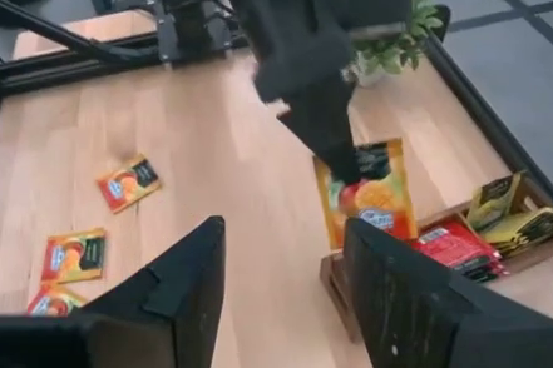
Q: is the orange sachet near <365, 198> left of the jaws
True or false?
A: false
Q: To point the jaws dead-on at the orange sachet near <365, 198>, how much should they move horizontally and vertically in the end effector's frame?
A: right: 7.7 cm; down: 6.9 cm
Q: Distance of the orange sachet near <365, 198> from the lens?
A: 30.8 cm
